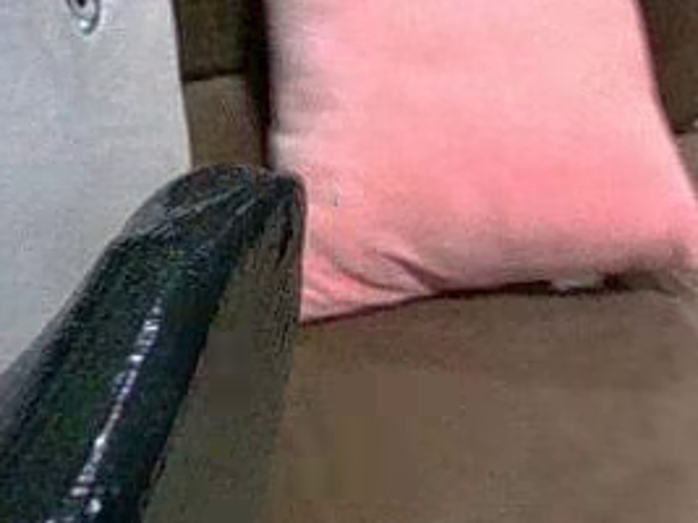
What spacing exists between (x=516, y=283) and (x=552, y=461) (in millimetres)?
119

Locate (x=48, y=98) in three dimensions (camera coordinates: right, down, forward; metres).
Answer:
(-0.080, -0.044, 0.295)

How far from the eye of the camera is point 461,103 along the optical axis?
1.990 feet

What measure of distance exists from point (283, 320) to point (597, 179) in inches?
20.75

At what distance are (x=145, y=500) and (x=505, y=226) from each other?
54.5cm

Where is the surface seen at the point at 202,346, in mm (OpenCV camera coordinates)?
(-10, 5, 75)

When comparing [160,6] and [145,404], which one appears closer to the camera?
[145,404]

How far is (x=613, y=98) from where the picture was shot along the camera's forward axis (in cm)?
61.6

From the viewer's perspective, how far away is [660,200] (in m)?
0.61

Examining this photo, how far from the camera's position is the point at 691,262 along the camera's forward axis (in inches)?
24.73

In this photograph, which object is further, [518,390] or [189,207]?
[518,390]

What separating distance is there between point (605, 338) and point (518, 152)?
0.425 ft

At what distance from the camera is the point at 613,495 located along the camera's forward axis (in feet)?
1.91

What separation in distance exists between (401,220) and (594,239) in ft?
0.37

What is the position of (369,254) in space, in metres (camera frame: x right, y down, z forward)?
(0.012, -0.004, 0.607)

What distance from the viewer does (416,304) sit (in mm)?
641

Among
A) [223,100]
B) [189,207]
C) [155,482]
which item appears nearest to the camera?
[155,482]

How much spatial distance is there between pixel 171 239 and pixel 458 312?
0.57 m

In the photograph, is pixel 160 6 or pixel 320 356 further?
pixel 320 356

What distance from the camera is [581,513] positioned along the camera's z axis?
57.1 cm

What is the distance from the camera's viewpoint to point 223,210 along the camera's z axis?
88mm

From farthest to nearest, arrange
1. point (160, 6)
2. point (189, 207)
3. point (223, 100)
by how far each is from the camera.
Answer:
1. point (223, 100)
2. point (160, 6)
3. point (189, 207)

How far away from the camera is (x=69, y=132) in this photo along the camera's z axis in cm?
30.6
